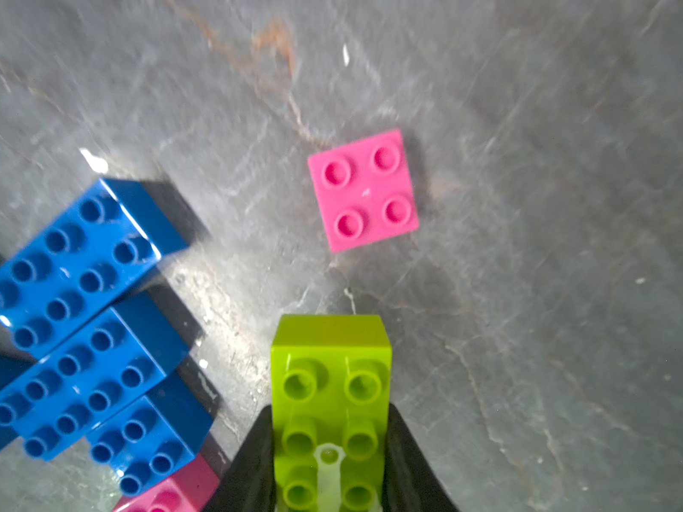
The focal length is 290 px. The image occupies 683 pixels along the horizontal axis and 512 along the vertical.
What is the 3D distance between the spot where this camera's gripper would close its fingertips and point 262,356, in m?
0.045

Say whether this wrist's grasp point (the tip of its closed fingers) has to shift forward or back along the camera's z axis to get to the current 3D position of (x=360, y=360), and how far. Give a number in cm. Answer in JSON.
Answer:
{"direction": "back", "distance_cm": 2.1}

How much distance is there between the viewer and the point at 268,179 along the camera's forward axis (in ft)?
0.372

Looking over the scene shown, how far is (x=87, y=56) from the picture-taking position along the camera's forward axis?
103mm

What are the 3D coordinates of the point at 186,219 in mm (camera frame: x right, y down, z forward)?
(-63, -14, 114)

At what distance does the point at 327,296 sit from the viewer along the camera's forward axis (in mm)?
123

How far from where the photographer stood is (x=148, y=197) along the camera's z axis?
0.110 metres

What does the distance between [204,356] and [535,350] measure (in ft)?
0.481

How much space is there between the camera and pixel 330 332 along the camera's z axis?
8.2 cm

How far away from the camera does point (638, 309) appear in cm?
13.0

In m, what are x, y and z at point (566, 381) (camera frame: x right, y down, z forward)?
(0.101, 0.053, 0.134)

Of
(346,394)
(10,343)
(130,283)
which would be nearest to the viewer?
(346,394)

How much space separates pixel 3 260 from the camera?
0.373ft

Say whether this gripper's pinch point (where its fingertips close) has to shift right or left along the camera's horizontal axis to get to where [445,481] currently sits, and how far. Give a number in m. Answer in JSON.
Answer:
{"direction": "right", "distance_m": 0.053}

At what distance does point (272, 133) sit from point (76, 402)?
0.122 metres

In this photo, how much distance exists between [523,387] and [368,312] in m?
0.078

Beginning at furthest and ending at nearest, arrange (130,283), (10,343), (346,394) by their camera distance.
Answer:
(10,343)
(130,283)
(346,394)

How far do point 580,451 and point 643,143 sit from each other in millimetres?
130

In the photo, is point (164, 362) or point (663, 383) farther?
point (663, 383)

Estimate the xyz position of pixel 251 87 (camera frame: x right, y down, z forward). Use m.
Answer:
(-0.034, -0.060, 0.108)

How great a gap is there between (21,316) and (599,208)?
22.5 centimetres

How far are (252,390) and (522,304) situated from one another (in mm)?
124

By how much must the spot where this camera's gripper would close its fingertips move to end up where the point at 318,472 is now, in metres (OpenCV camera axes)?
(-0.003, 0.005, -0.017)

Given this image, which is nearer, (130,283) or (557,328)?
(130,283)

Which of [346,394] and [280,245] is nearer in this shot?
[346,394]

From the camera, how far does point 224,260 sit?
11.8cm

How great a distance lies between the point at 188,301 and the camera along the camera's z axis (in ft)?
0.394
